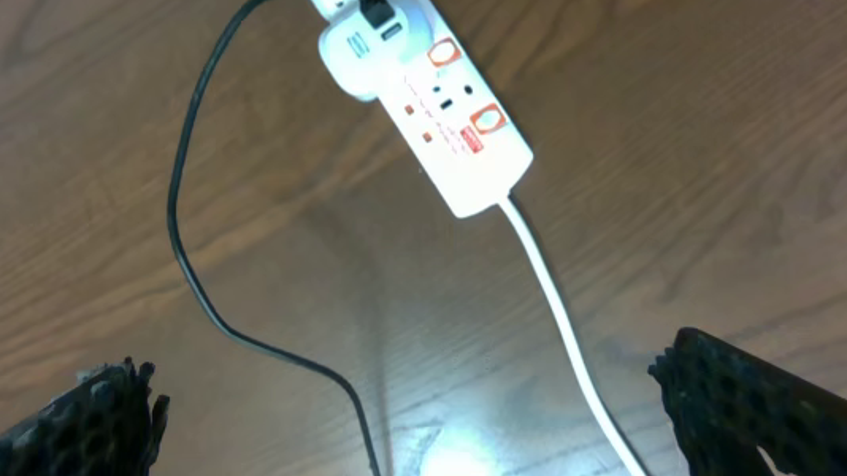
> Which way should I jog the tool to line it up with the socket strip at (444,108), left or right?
Right
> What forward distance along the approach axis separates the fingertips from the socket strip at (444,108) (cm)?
Roughly 26.1 cm
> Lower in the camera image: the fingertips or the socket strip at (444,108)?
The fingertips
